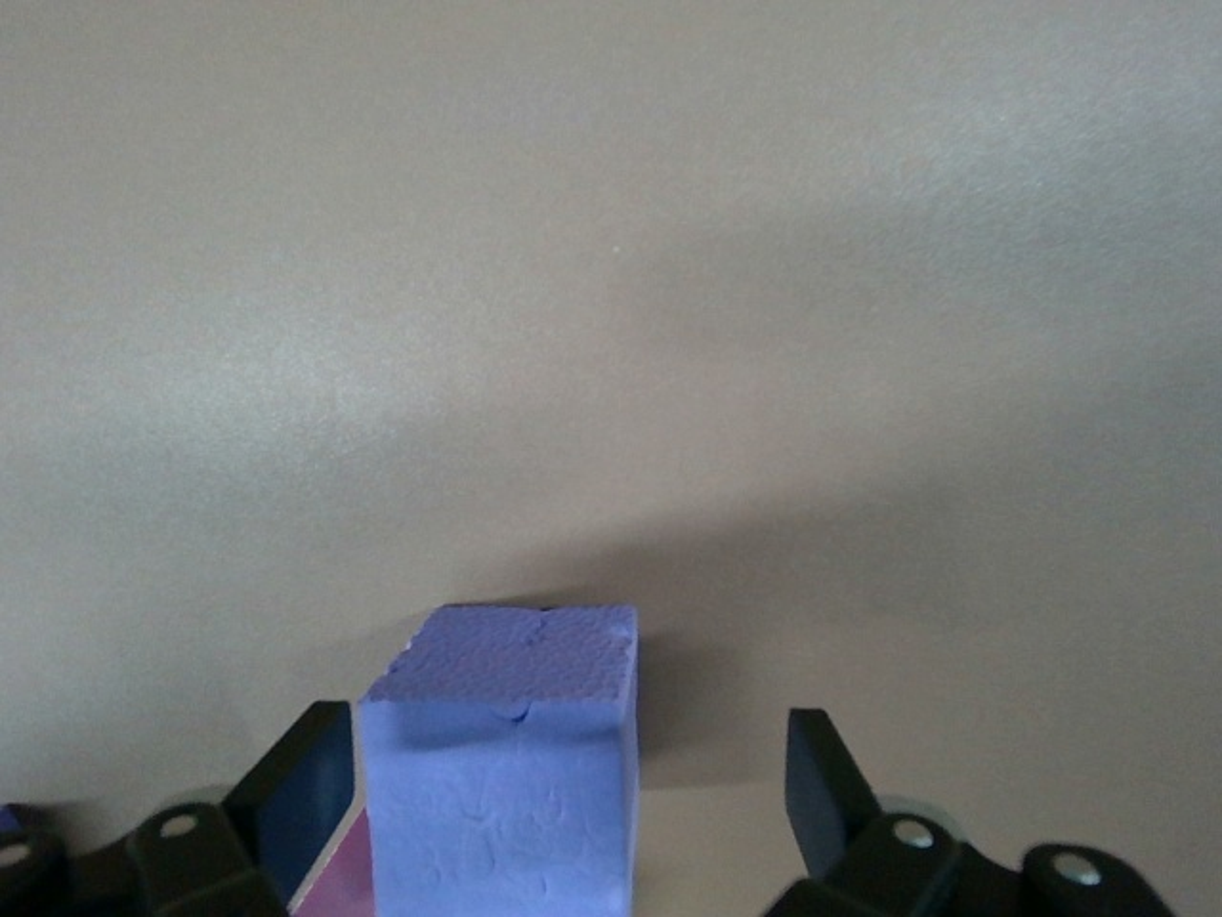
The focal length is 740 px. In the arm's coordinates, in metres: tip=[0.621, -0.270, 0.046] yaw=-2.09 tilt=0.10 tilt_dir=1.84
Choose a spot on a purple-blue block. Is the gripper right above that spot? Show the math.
Purple-blue block: pixel (499, 730)
Where the gripper would land: (570, 746)
Gap right in the image ≈ -0.015 m
Gap up in the image ≈ 0.006 m
Image right, in the arm's axes = (cos(yaw), sin(yaw)) = (cos(-2.09), sin(-2.09)) = (-0.496, -0.868)
Image up, in the arm's axes = (-sin(yaw), cos(yaw)) = (0.868, -0.496)
Move = gap right · image right + gap up · image up = -0.015 · (-0.496, -0.868) + 0.006 · (0.868, -0.496) = (0.013, 0.010) m
Goal = tip + move = (0.621, -0.270) + (0.013, 0.010) = (0.634, -0.260) m
Distance to move = √(0.013² + 0.010²) = 0.016 m
Lined up (within 0.02 m)? 0.016 < 0.02, so yes
